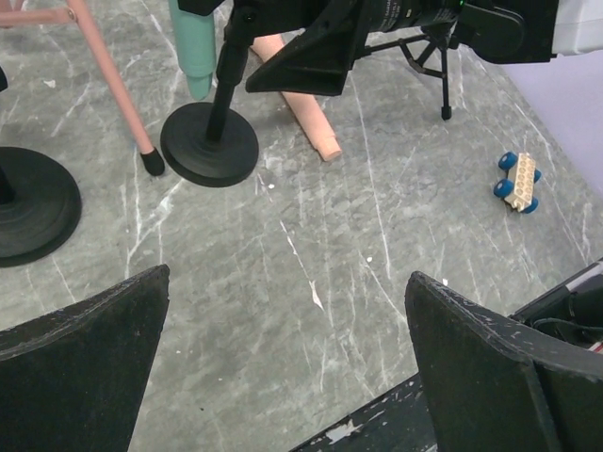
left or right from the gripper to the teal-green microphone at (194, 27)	left
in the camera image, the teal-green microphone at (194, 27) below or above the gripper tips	above
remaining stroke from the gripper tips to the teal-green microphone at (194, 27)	23 cm
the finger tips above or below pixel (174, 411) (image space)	above
